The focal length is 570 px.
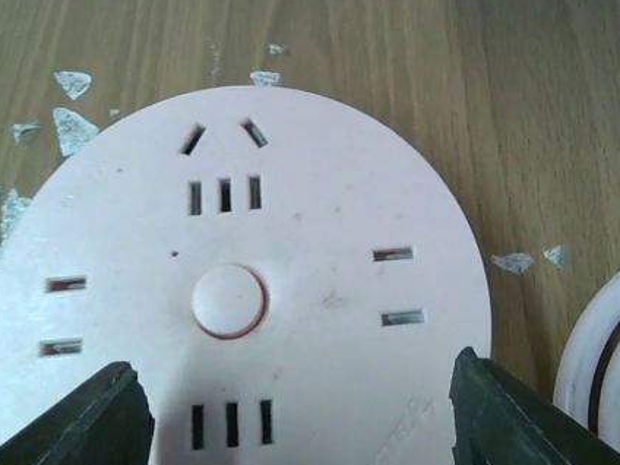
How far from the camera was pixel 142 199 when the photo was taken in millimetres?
120

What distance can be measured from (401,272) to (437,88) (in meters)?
0.07

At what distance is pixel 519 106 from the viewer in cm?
15.6

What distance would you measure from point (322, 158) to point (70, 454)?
75 millimetres

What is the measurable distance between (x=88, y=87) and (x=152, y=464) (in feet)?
0.37

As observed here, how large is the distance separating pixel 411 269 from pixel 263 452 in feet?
0.14

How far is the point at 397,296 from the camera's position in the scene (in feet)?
0.36

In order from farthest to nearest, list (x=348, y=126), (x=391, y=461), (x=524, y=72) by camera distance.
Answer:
(x=524, y=72) > (x=348, y=126) > (x=391, y=461)

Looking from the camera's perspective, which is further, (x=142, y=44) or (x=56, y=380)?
(x=142, y=44)

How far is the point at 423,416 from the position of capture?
10.3cm

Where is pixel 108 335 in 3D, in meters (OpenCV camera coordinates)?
(-0.039, 0.020, 0.111)

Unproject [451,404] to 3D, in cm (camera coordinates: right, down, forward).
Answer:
(2.5, 3.0, 10.3)

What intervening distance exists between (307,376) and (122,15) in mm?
132

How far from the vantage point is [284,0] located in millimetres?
174

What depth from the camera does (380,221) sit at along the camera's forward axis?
116mm

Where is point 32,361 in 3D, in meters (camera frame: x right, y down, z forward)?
(-0.053, 0.025, 0.110)

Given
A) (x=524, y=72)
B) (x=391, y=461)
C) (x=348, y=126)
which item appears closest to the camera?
(x=391, y=461)

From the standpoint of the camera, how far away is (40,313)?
4.45 inches

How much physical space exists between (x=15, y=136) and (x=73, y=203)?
5.9 cm

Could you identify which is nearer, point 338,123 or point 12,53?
point 338,123

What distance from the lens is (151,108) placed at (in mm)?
128

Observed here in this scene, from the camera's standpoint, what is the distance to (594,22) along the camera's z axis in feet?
0.54
